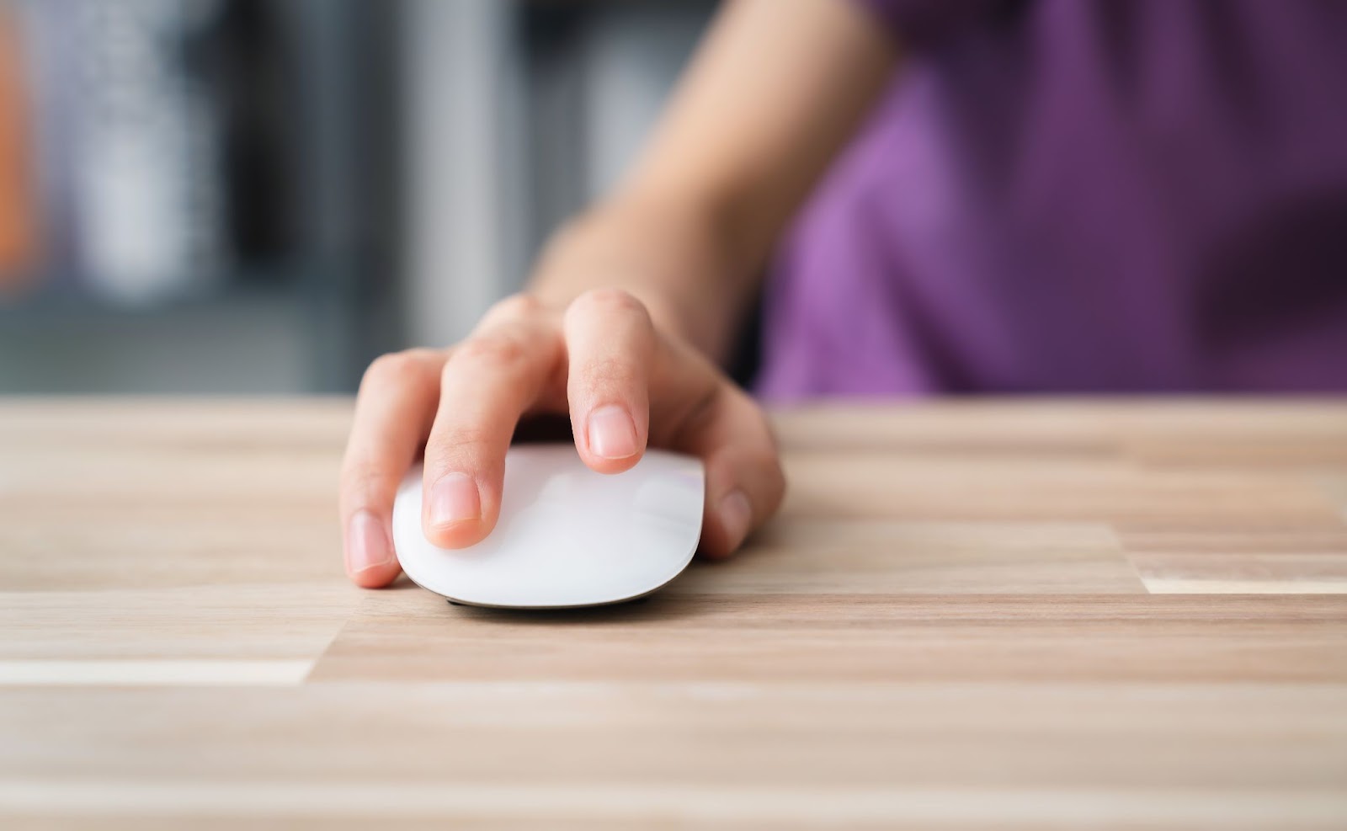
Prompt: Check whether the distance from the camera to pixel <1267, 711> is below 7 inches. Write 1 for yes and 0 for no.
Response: 0

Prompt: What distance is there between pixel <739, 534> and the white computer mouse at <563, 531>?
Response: approximately 1.8 inches

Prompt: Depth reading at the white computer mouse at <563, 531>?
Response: approximately 12.1 inches

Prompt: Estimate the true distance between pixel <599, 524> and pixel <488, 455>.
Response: approximately 1.0 inches

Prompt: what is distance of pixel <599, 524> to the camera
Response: approximately 12.2 inches

